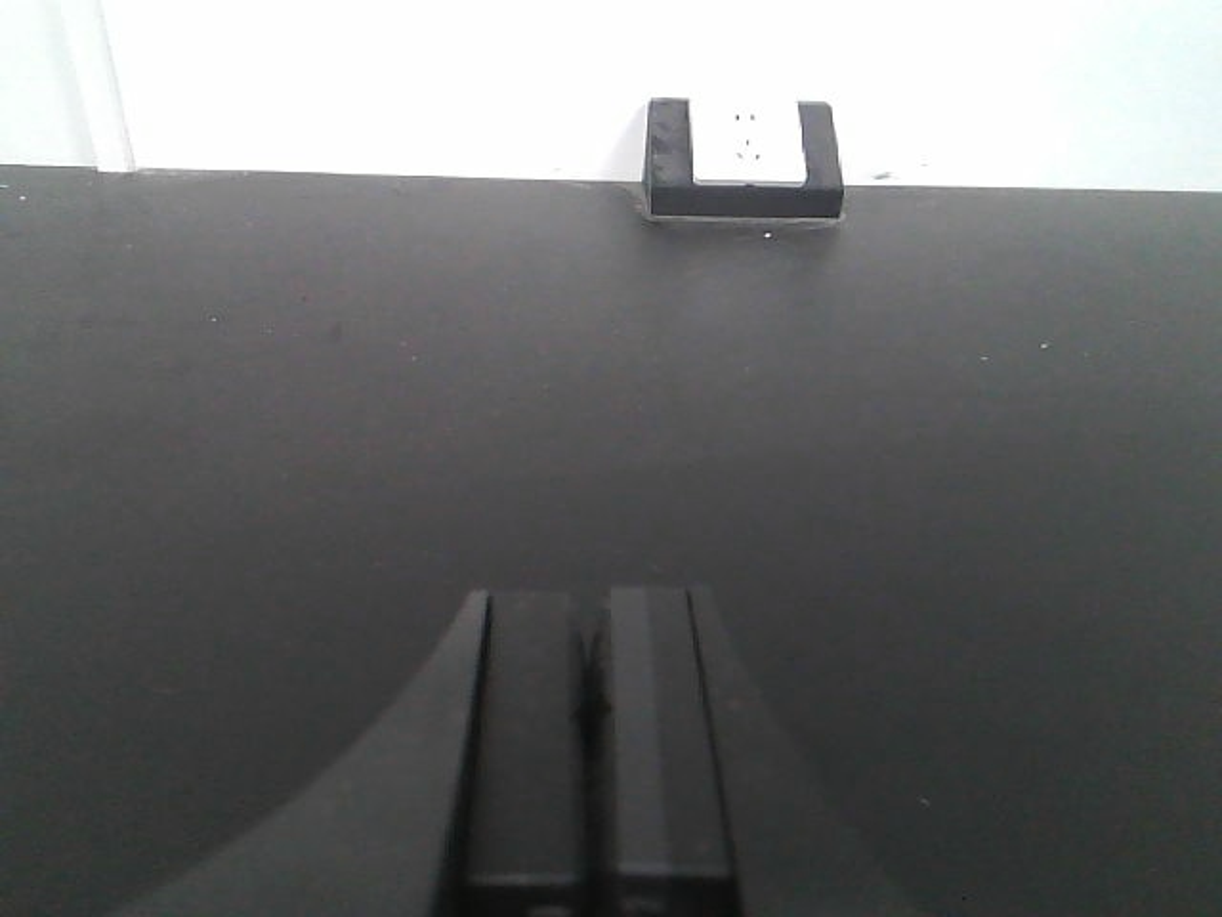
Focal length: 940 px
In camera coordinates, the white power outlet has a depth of 0.732 m.
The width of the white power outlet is 0.086 m.
